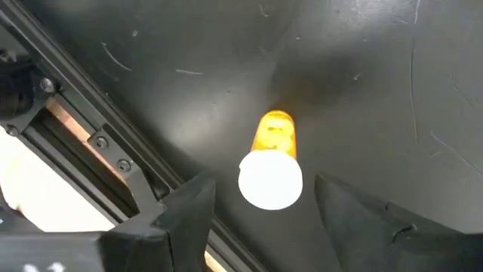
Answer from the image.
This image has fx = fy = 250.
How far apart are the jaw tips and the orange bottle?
About 11 mm from the orange bottle.
